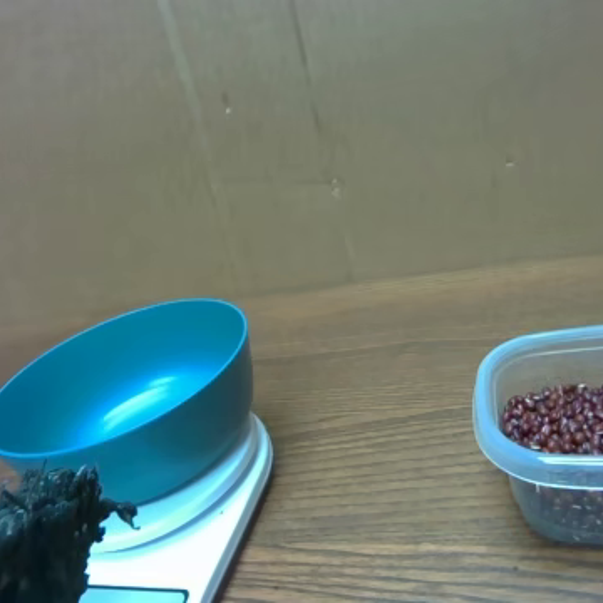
Do you know how far the fingertips are from the white scale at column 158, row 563? Report lengths in millimetres. -> 261 mm
Please say if the blue bowl at column 128, row 404 is on the left or right of the tool. -> Left
After going 140 mm forward, am I still short of the blue bowl at column 128, row 404? -> Yes
